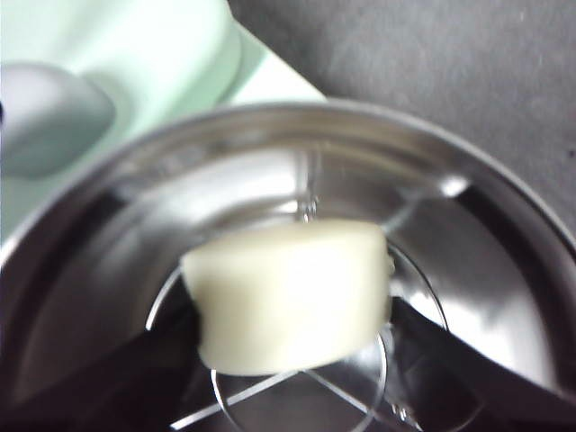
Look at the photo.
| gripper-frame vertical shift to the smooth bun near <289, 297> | 0.017 metres up |
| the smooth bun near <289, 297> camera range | 0.099 metres |
